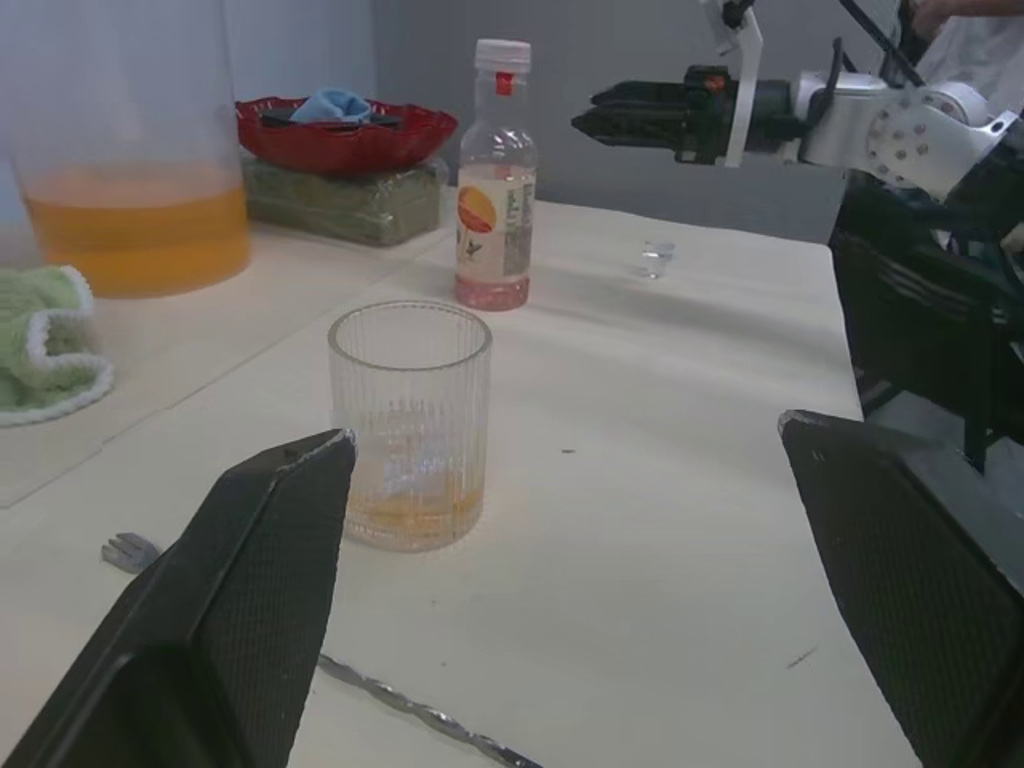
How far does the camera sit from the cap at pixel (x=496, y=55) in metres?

0.442

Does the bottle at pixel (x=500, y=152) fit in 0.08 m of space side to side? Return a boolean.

true

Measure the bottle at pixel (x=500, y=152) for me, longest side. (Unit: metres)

0.196

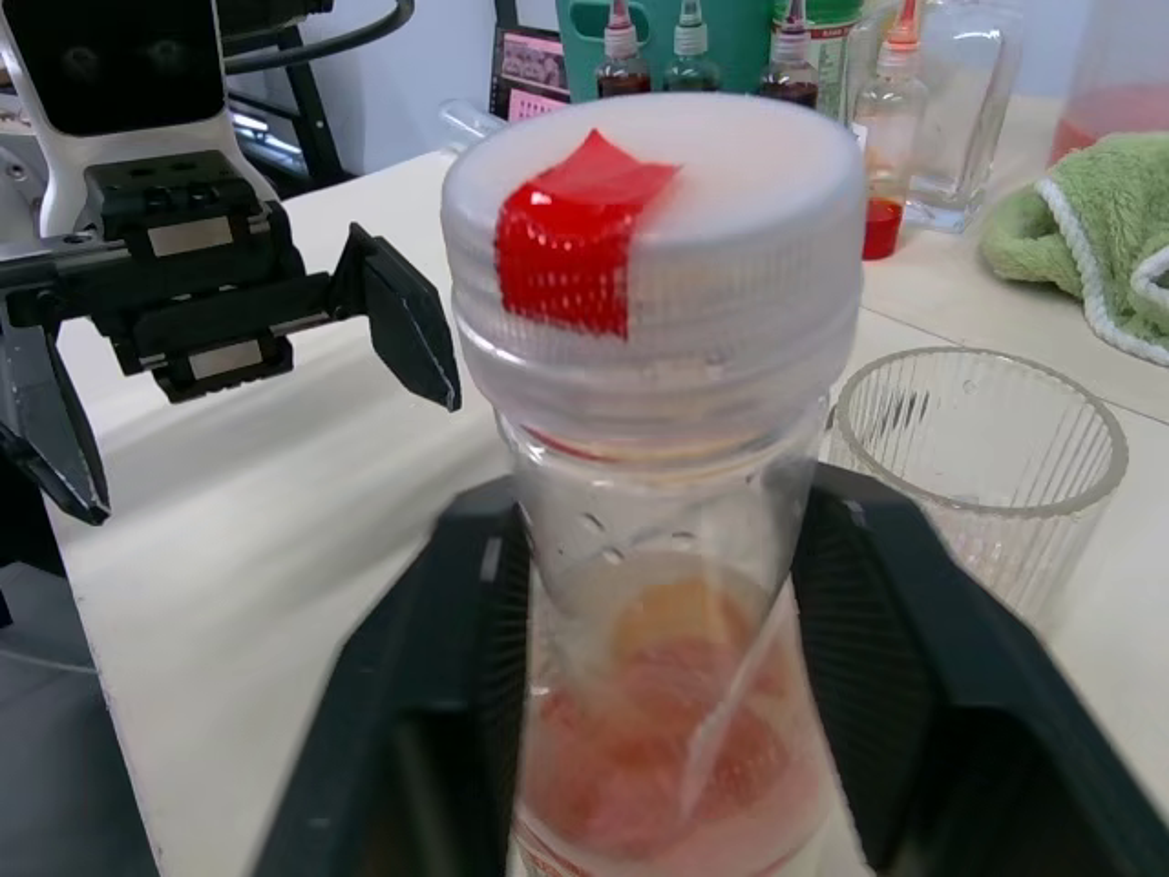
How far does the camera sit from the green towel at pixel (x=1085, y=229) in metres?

0.353

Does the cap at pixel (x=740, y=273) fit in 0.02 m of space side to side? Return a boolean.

false

